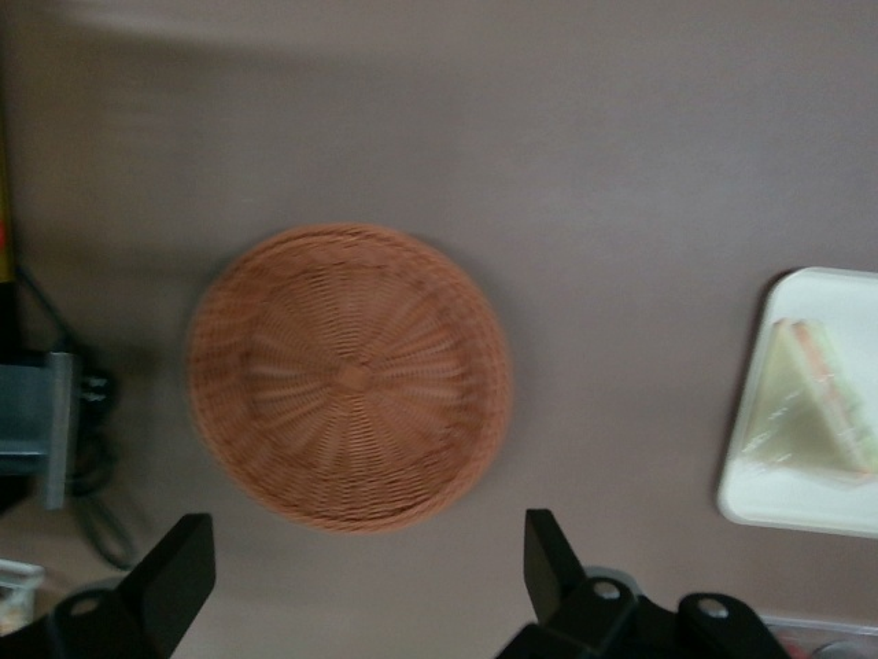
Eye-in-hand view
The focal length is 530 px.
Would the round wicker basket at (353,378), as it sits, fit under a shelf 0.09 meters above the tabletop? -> Yep.
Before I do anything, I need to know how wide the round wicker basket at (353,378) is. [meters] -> Somewhere near 0.288 meters.
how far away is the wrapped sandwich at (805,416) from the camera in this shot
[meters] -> The depth is 0.528 meters.
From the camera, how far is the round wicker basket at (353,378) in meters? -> Approximately 0.517 meters.
